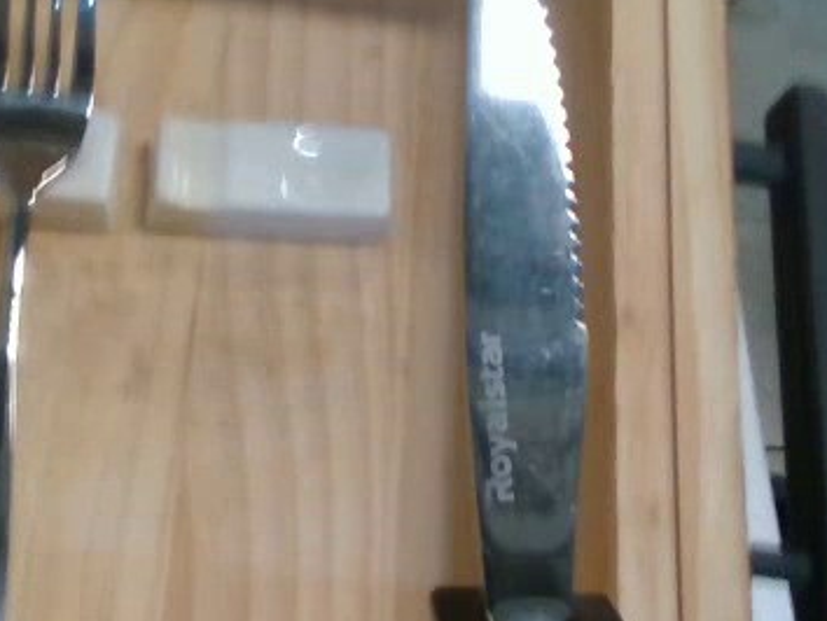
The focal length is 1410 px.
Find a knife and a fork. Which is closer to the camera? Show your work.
Knife: pixel (526, 328), depth ~ 17.7 cm
Fork: pixel (1, 421), depth ~ 41.1 cm
Comparison: 17.7 < 41.1
Answer: knife
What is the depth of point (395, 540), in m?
0.411
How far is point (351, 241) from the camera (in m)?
0.444
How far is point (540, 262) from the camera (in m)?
0.177
